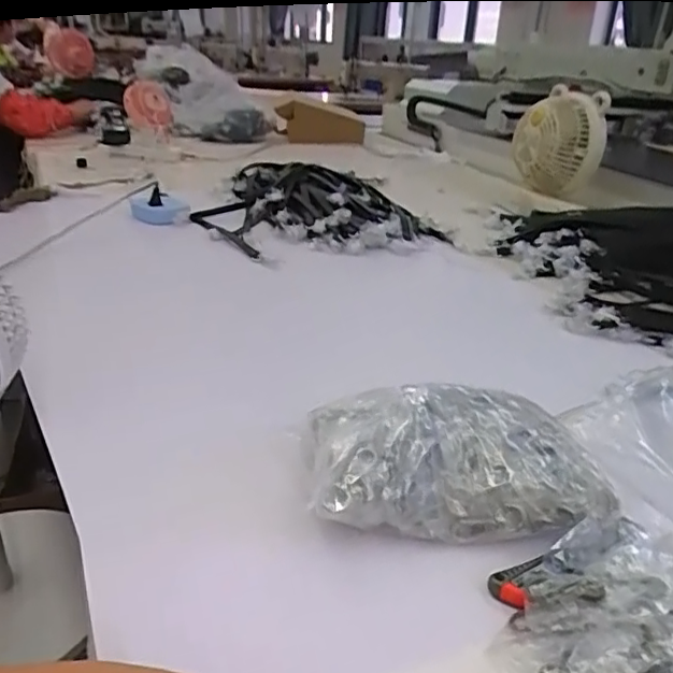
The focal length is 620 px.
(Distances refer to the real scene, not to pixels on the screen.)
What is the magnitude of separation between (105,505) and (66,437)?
0.204 metres

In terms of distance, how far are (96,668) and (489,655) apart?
0.810 feet

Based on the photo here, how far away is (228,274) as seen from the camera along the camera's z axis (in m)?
1.266

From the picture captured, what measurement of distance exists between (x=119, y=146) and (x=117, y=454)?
90.3cm

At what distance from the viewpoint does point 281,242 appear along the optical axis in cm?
117.7

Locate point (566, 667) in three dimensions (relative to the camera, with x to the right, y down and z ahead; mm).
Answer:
(137, 197, 371)

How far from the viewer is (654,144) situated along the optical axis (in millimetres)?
1890

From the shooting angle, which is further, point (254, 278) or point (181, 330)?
point (181, 330)

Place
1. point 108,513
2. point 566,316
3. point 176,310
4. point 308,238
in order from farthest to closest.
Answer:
point 108,513, point 176,310, point 308,238, point 566,316

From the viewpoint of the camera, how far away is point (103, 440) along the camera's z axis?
1.521m

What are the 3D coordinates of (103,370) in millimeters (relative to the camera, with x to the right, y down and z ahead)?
(-528, 77, 1409)

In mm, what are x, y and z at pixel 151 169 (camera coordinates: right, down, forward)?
(-565, -510, 1892)

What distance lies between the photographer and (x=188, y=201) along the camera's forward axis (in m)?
1.319

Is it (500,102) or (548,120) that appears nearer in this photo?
(548,120)

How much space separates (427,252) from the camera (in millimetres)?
1220

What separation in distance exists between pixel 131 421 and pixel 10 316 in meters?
0.937

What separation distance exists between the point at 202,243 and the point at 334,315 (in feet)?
1.022

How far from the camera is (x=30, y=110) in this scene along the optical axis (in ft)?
6.997

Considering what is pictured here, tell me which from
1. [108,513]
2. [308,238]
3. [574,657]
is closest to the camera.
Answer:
[574,657]

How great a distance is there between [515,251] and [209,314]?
642mm

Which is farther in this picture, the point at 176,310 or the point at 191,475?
the point at 191,475

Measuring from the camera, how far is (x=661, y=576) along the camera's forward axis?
0.430 m

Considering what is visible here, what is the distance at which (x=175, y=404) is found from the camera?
1.494 metres
